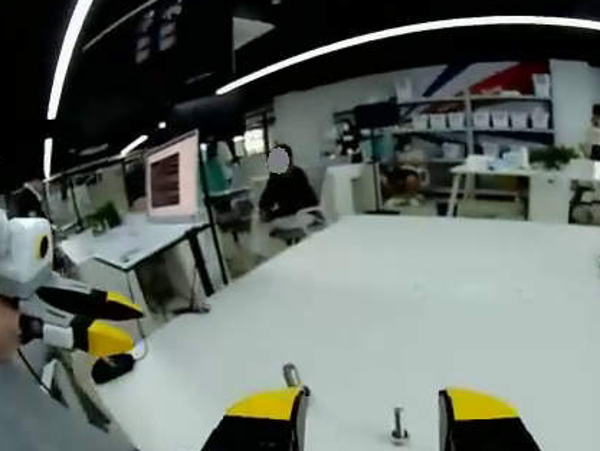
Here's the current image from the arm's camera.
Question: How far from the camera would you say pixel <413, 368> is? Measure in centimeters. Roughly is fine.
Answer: Roughly 38 centimeters from the viewpoint.

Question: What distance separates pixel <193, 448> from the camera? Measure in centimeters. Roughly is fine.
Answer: Somewhere near 30 centimeters.

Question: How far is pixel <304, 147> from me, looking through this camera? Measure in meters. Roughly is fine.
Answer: Its depth is about 6.46 meters.

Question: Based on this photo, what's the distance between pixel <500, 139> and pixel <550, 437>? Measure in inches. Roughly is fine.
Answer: Looks like 208 inches.

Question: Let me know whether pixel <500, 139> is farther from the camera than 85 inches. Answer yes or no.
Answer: Yes.

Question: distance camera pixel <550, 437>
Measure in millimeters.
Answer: Its depth is about 187 millimeters.

